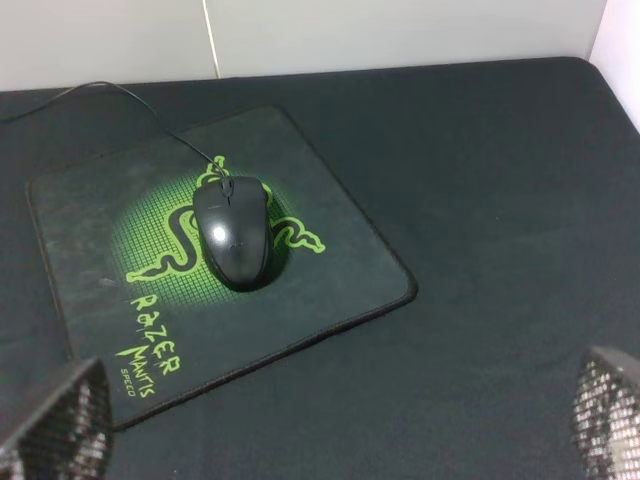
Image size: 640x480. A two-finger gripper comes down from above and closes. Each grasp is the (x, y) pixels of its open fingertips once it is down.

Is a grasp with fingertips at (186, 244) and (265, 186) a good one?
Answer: Yes

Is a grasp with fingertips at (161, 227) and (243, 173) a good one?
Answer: No

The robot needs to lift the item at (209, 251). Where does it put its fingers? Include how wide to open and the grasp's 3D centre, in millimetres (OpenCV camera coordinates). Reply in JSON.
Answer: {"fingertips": [[185, 240], [284, 227]], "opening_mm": 78, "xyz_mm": [-65, -8, 475]}

